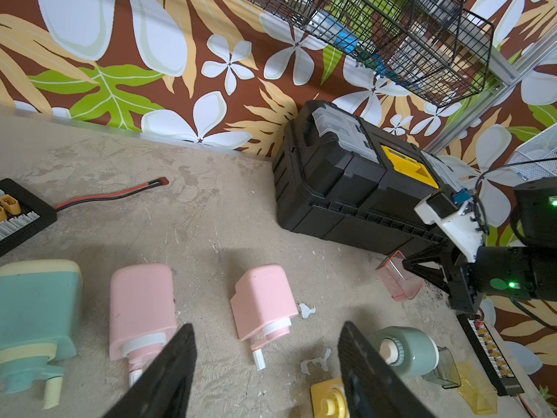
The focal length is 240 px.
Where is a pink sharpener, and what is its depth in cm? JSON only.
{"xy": [263, 301], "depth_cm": 27.0}
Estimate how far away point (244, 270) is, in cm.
37.3
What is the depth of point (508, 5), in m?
0.498
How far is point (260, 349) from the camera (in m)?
0.295
